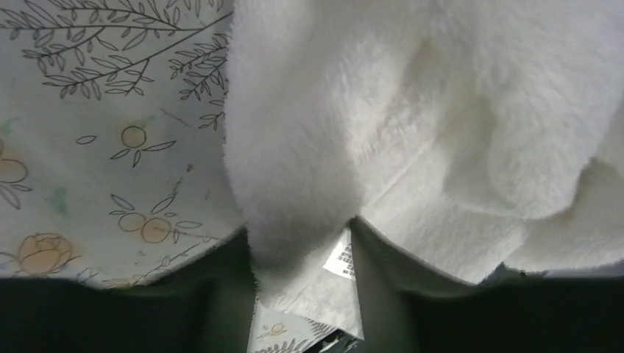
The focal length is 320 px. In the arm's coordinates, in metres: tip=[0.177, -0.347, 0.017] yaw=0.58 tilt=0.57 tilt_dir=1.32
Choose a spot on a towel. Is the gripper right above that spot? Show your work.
Towel: at (423, 114)
Where the gripper would land: (298, 208)
Error right in the picture: about 0.040 m
Error up in the picture: about 0.052 m
Picture right, in the arm's axes = (cos(yaw), sin(yaw)) = (cos(0.58), sin(0.58)) = (0.836, 0.548)
Picture up, in the arm's axes = (-sin(yaw), cos(yaw)) = (-0.548, 0.836)
Move = error right * picture right + error up * picture up = 0.040 * (0.836, 0.548) + 0.052 * (-0.548, 0.836) = (0.005, 0.065) m
Target = tip + move = (0.177, -0.347) + (0.005, 0.065) = (0.182, -0.282) m
Length of the move = sqrt(0.005^2 + 0.065^2) = 0.065 m
Lined up (within 0.02 m)? 0.065 >= 0.02, so no
